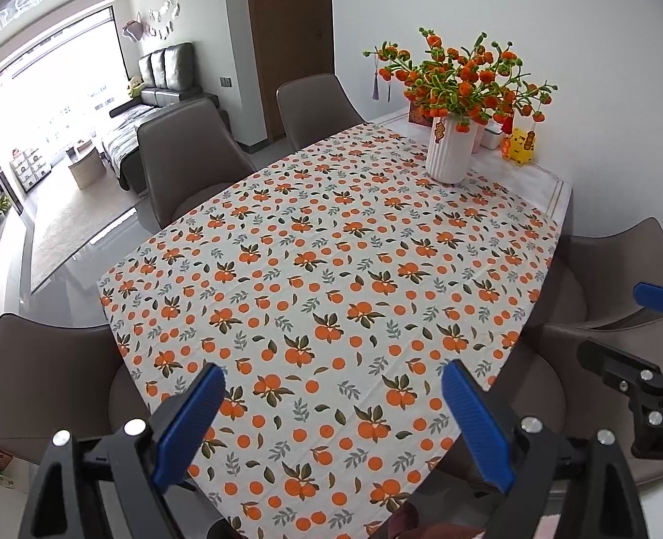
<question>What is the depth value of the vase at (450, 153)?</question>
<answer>about 67.6cm</answer>
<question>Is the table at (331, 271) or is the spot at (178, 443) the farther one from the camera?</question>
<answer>the table at (331, 271)</answer>
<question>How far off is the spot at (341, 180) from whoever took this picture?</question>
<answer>about 78.3cm</answer>
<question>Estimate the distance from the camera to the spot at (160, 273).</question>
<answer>about 59.4cm</answer>
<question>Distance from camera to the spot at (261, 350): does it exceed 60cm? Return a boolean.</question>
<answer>false</answer>
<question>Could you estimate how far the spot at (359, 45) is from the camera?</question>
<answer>about 111.6cm</answer>
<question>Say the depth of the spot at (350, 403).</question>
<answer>about 41.2cm</answer>
